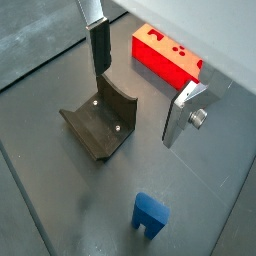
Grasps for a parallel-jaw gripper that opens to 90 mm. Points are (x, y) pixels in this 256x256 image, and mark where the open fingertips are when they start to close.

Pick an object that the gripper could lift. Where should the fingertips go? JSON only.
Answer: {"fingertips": [[116, 208], [181, 222]]}

